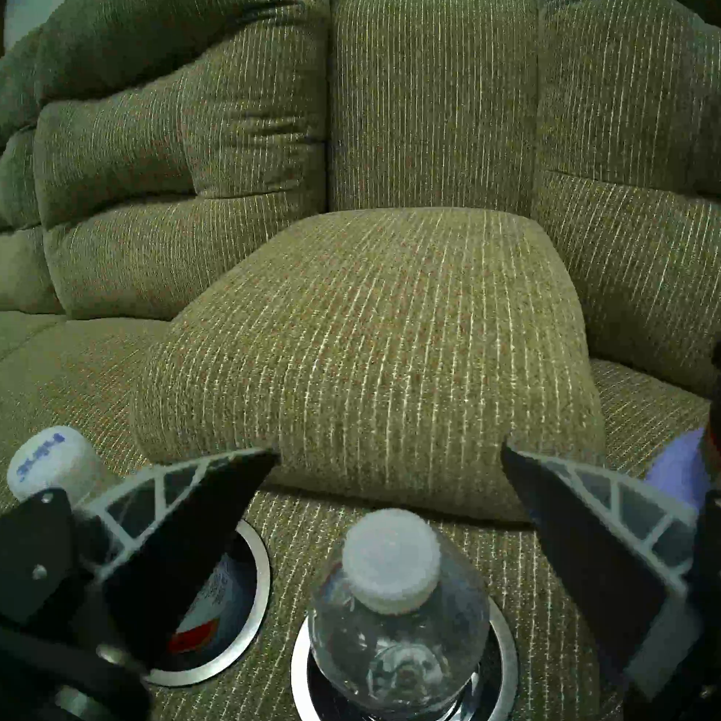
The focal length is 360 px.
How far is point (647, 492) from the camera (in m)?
0.071
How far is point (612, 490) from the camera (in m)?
0.073
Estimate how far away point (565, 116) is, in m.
0.352
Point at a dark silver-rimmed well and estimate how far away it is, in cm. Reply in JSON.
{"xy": [325, 707], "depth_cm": 13.7}
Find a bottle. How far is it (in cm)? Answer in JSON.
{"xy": [400, 603], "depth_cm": 8.3}
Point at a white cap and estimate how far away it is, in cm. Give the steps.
Location: (390, 548)
Edges: (391, 508), (391, 614)
Size in the image = 614 - 508 = 106 px
Real size: about 2.7 cm
Depth = focal length * real size / size in the image = 360 * 2.7 / 106 = 9.2 cm
